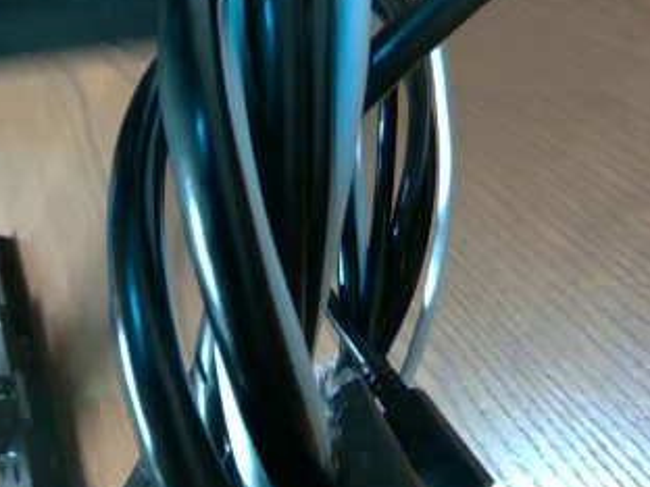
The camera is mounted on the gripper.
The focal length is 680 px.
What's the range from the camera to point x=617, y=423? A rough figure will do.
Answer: 21 cm from the camera.
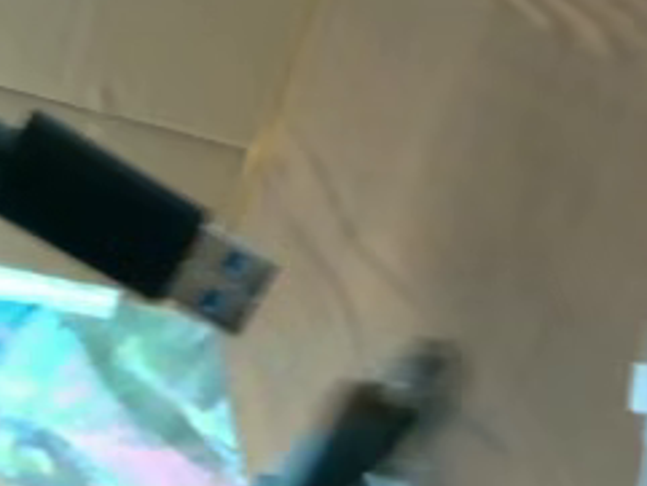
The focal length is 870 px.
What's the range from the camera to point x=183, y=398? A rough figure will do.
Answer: 108 cm from the camera.
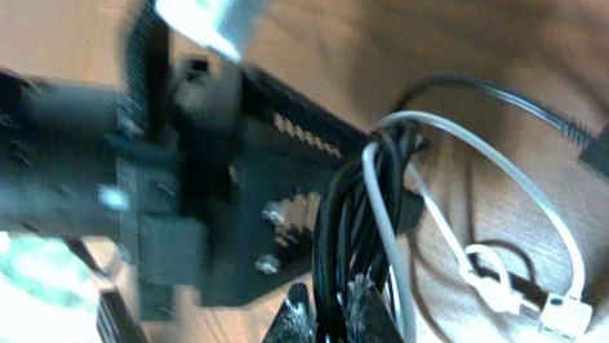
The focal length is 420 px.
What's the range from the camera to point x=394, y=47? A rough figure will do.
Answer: 23 cm from the camera.
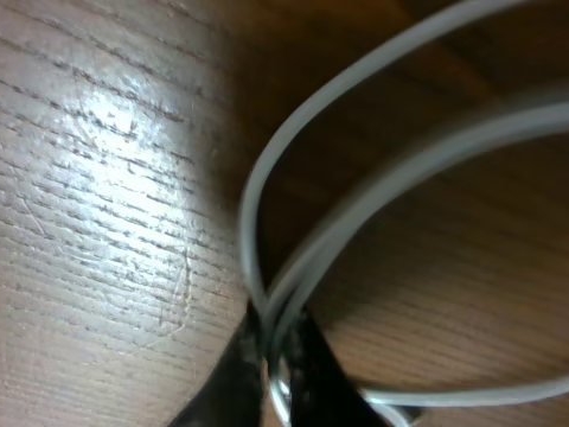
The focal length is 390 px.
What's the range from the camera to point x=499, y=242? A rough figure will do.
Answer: 8 cm from the camera.
